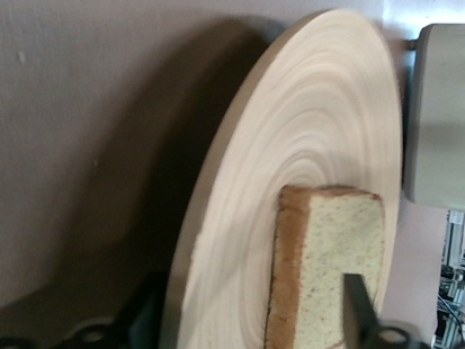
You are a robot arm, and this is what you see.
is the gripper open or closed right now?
the gripper is open.

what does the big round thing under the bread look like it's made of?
it looks like it's made of wood.

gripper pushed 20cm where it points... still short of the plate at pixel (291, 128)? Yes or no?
no

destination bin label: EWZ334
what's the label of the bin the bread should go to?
the bread should go to the bin labelled EWZ334.

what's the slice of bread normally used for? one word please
eating

